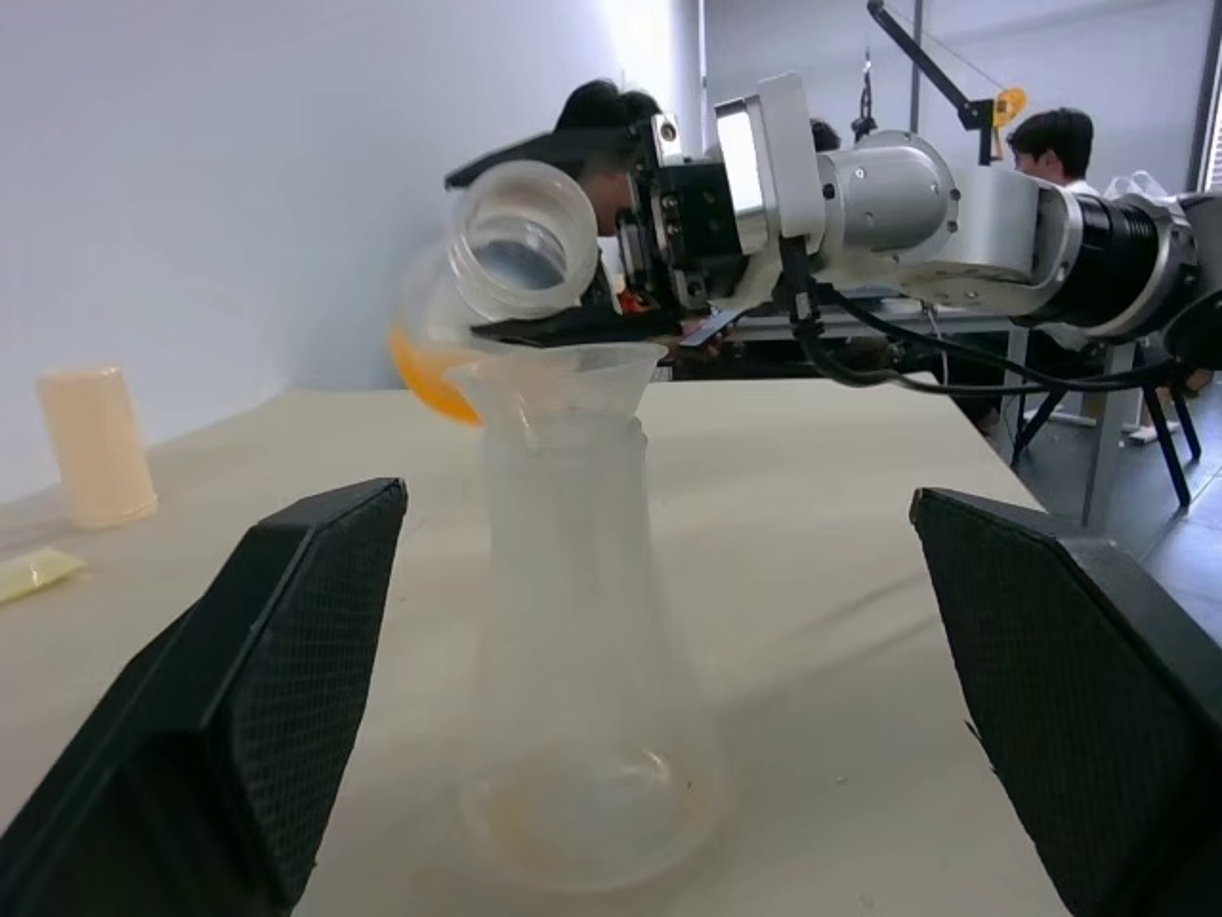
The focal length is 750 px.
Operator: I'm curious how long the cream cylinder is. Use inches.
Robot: 4.3 inches
